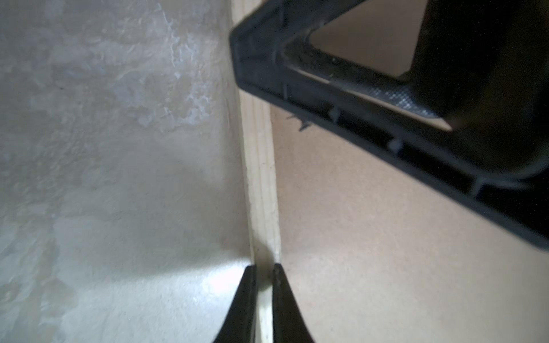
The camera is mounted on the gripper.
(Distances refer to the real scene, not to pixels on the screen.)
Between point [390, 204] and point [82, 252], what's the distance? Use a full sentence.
The estimated distance from point [82, 252] to point [390, 204] is 18.2 cm.
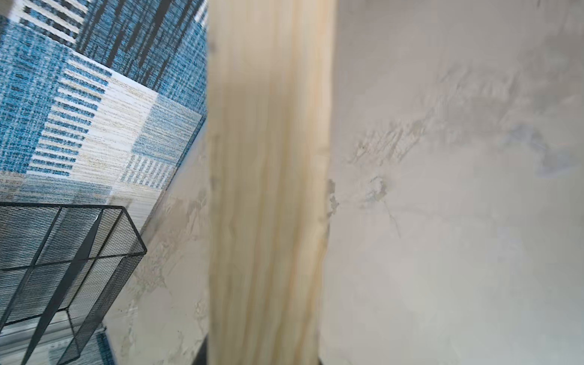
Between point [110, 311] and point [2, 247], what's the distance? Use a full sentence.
The estimated distance from point [2, 247] to point [110, 311] is 30.7 cm.
